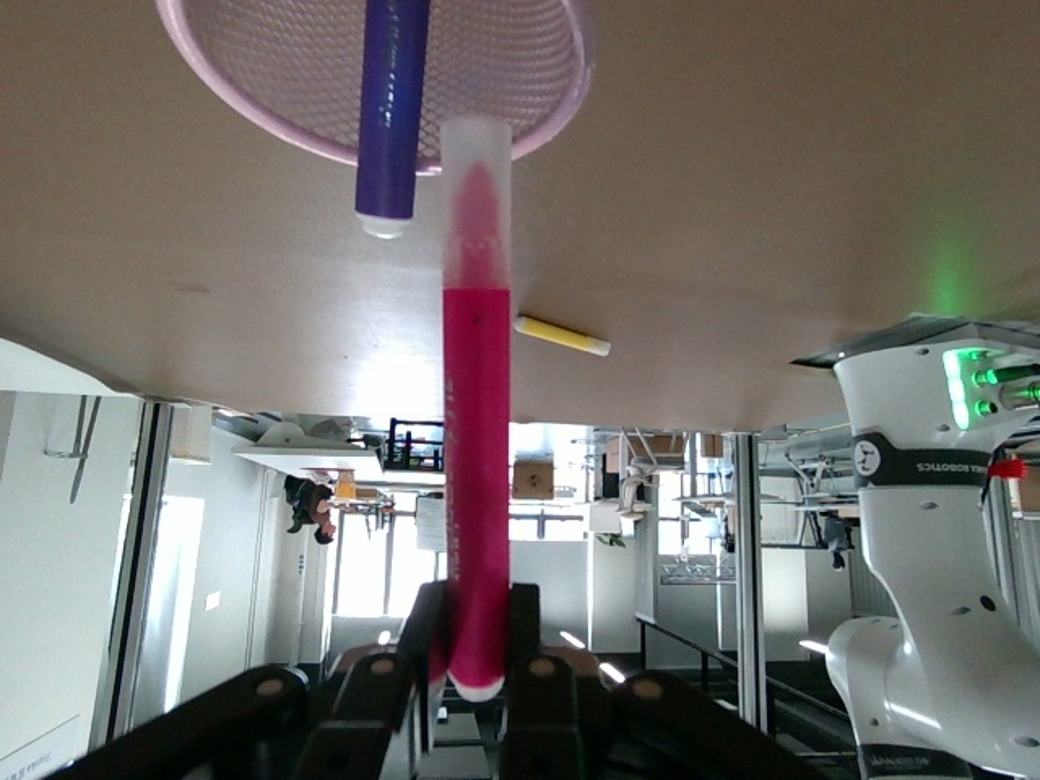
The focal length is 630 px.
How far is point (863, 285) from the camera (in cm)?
49.4
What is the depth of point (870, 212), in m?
0.380
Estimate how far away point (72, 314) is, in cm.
63.4
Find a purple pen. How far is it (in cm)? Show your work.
Pixel: (390, 116)
Endpoints: (359, 116), (419, 120)
Size in the image = sqrt((419 - 359)**2 + (120 - 116)**2) = 60 px
Physical size ~ 1.5 cm
Distance from the camera = focal length * physical size / size in the image = 630 * 1.5 / 60 = 15.8 cm
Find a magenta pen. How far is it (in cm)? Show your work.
Pixel: (476, 455)
Endpoints: (476, 117), (476, 699)
Size in the image = 699 - 117 = 582 px
Physical size ~ 12.4 cm
Distance from the camera = focal length * physical size / size in the image = 630 * 12.4 / 582 = 13.4 cm
